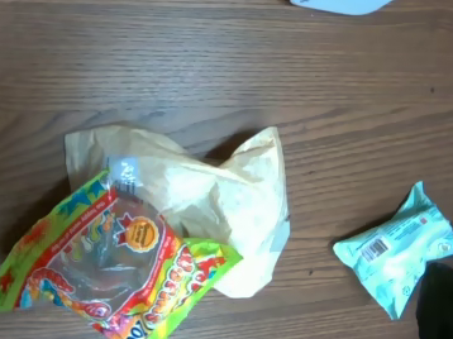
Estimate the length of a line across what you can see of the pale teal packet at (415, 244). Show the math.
Actual size ≈ 10.8 cm
Opposite edges: (361, 284), (447, 221)
Size in pixels = √((447 - 361)² + (284 - 221)²) = 107 px
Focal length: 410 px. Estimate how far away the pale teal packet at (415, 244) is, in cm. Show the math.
Distance from the camera = focal length · actual size / size in pixels = 410 · 10.8 / 107 = 41.4 cm
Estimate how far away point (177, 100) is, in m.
0.37
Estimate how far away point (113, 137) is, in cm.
33.1
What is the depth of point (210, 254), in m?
0.32
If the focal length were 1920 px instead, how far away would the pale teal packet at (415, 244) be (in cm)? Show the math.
Distance from the camera = focal length · actual size / size in pixels = 1920 · 10.8 / 107 = 193.8 cm
